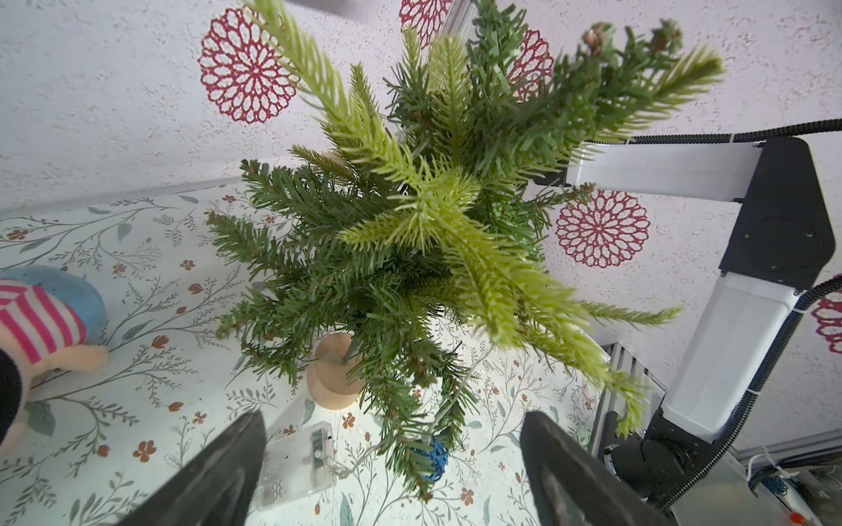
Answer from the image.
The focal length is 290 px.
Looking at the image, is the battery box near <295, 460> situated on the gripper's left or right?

left

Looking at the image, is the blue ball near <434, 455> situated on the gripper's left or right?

right

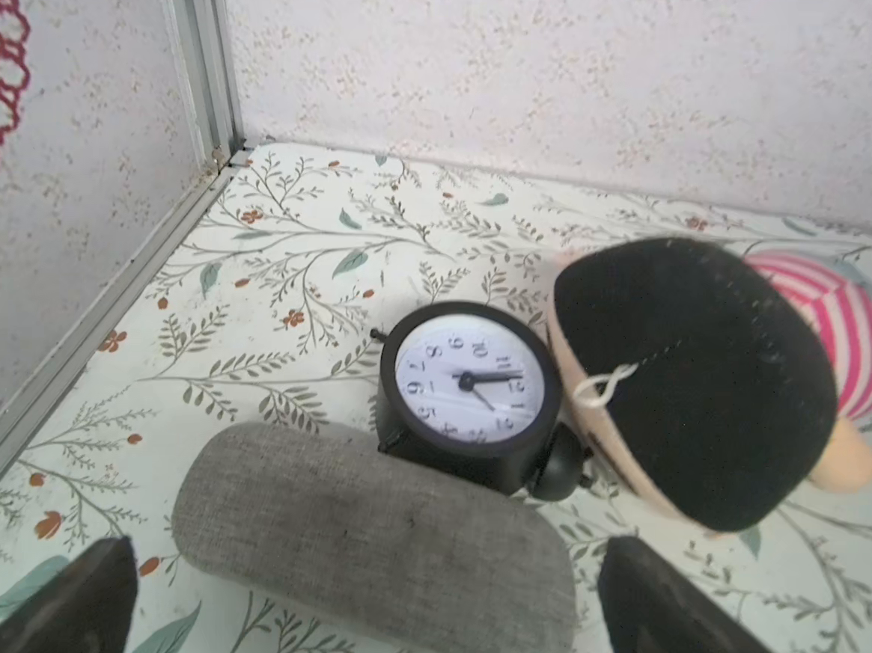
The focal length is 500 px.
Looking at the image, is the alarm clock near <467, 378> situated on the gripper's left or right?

right

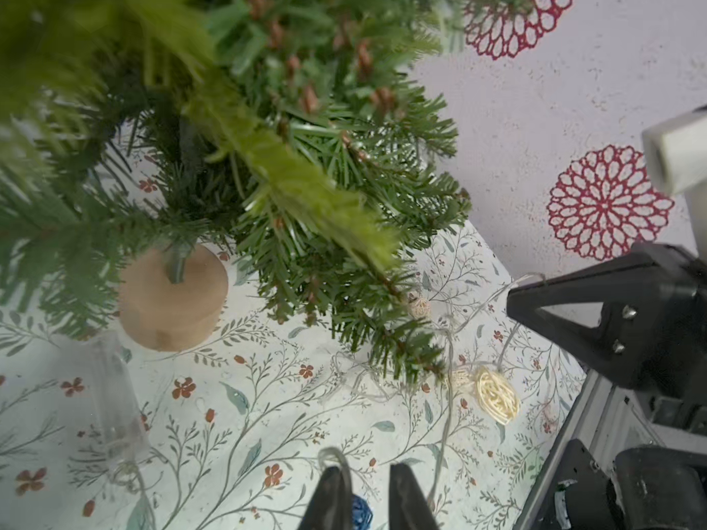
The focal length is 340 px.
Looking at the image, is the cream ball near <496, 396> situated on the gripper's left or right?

right

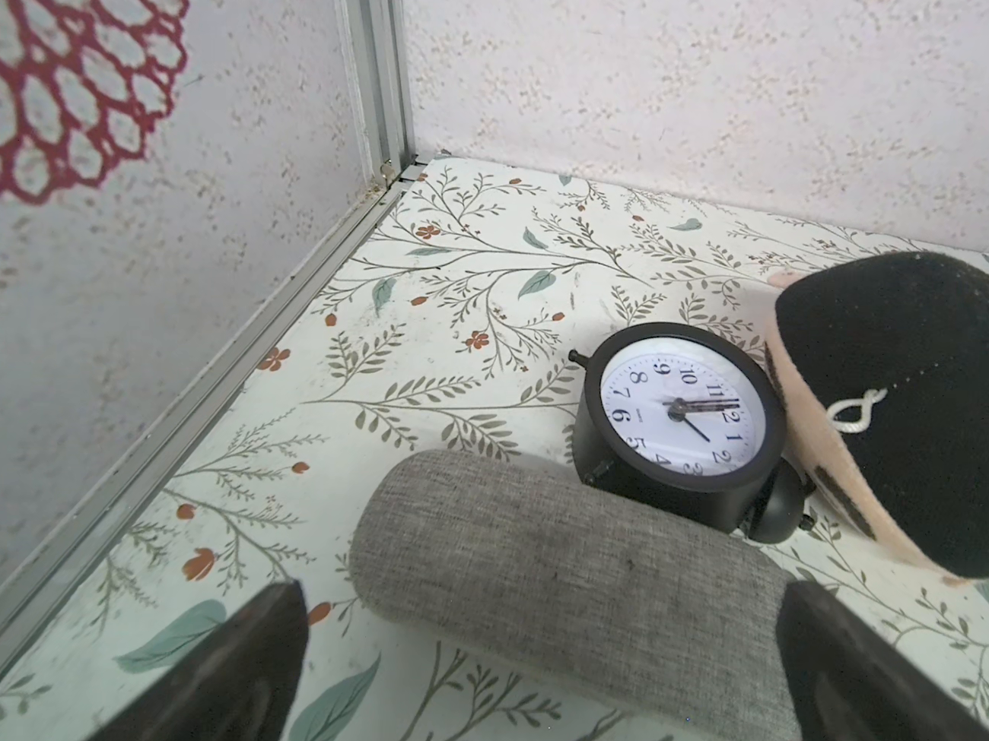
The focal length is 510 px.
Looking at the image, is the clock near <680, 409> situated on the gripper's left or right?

right

